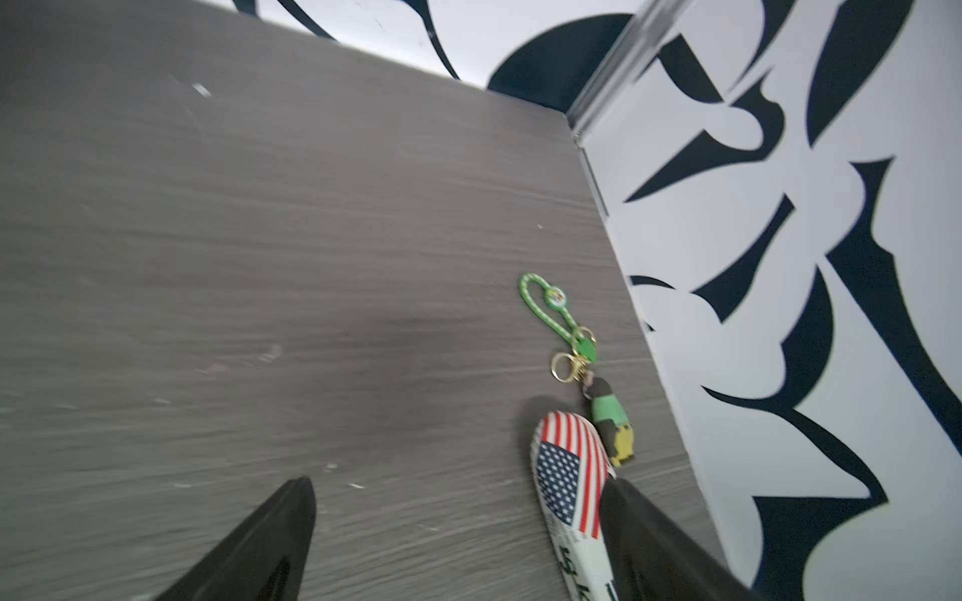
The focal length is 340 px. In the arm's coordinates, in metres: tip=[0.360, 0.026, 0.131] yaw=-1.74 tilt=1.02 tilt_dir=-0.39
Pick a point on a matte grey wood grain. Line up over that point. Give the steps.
Matte grey wood grain: at (268, 249)
Where the gripper would land: (396, 502)
Gap right in the picture ≈ -0.106 m
Gap up in the picture ≈ 0.145 m
Picture right, in the arm's axes = (cos(yaw), sin(yaw)) = (cos(-1.74), sin(-1.74)) = (-0.168, -0.986)
Picture up, in the arm's axes = (-sin(yaw), cos(yaw)) = (0.986, -0.168)
Move = gap right · picture right + gap up · picture up = -0.106 · (-0.168, -0.986) + 0.145 · (0.986, -0.168) = (0.161, 0.080) m
Target = tip + move = (0.360, 0.026) + (0.161, 0.080) = (0.521, 0.106) m
Length of the move = √(0.161² + 0.080²) = 0.180 m
Already lined up (within 0.02 m)? 0.180 ≥ 0.02, so no
